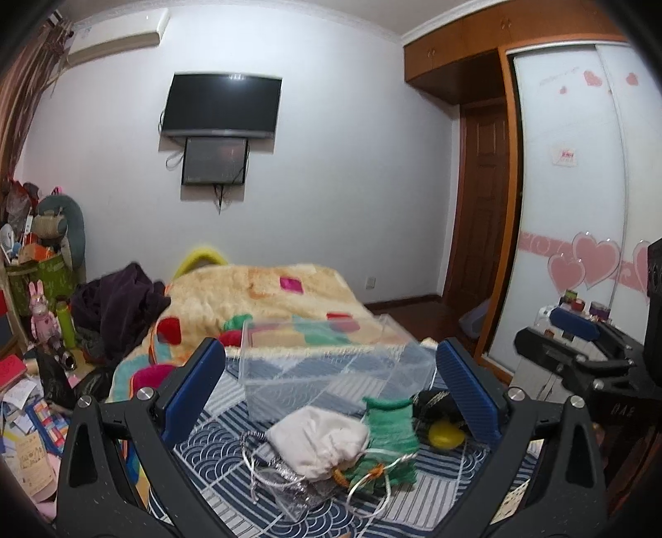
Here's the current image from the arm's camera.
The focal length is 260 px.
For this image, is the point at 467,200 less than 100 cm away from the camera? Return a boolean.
false
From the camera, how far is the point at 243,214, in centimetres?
151 cm
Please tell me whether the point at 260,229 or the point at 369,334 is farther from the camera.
the point at 260,229
